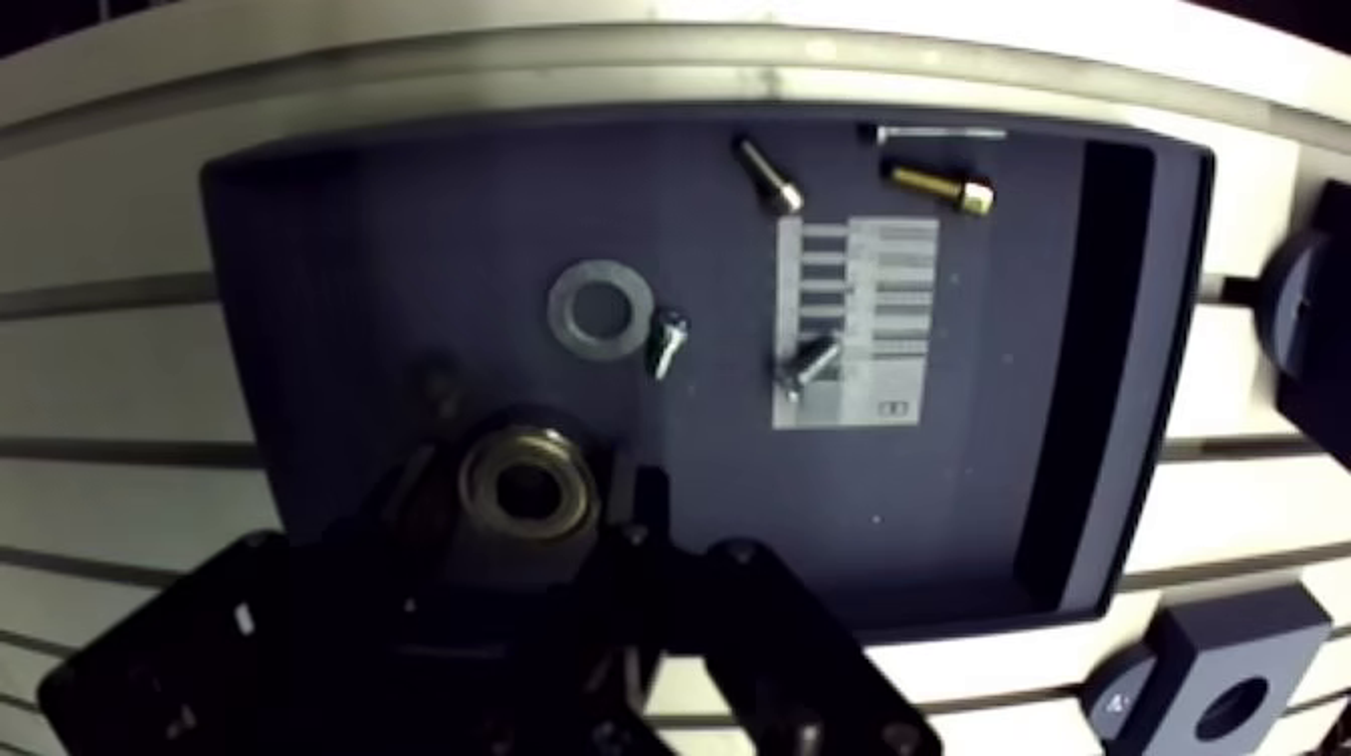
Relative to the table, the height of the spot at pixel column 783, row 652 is 82 mm.
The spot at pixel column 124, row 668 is 100 mm above the table.
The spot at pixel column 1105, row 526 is 19 mm above the table.
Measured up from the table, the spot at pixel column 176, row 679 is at 94 mm.
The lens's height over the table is 161 mm.
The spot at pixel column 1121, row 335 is 17 mm above the table.
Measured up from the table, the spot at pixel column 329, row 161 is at 0 mm.
